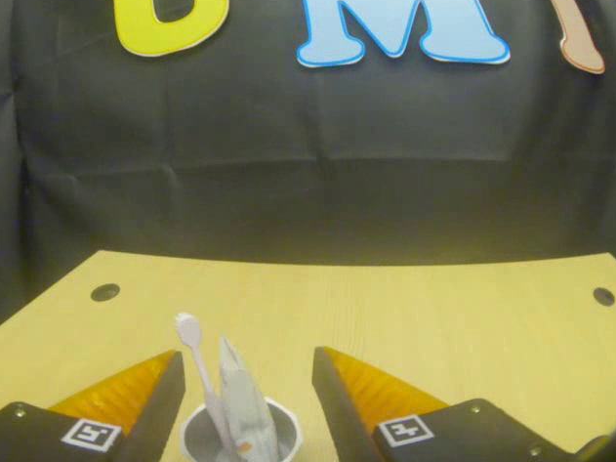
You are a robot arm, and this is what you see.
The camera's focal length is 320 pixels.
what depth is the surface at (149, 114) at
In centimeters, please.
52.6 cm

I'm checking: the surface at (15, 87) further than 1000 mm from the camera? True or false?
False

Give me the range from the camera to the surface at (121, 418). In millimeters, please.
73 mm

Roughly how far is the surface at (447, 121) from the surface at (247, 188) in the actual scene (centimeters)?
38.3 cm

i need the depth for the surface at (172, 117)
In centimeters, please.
52.9 cm

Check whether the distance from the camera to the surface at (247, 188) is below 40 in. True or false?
True

